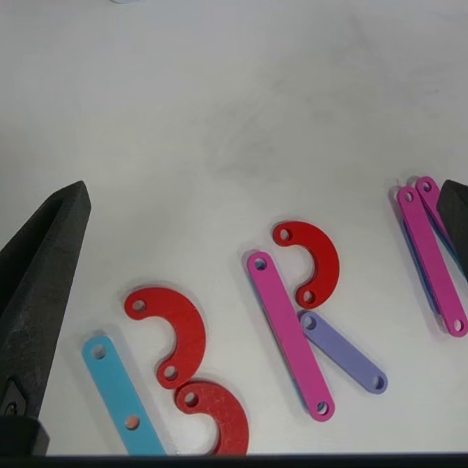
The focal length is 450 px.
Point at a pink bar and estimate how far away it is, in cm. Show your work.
Pixel: (298, 355)
Edges: (254, 252), (326, 420)
Size in the image = √((326 − 254)² + (420 − 252)²) = 183 px
Actual size ≈ 13.2 cm
Depth = focal length × actual size / size in the image = 450 × 13.2 / 183 = 32.5 cm
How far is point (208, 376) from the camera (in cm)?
31.7
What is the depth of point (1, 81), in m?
0.33
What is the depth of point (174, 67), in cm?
36.2
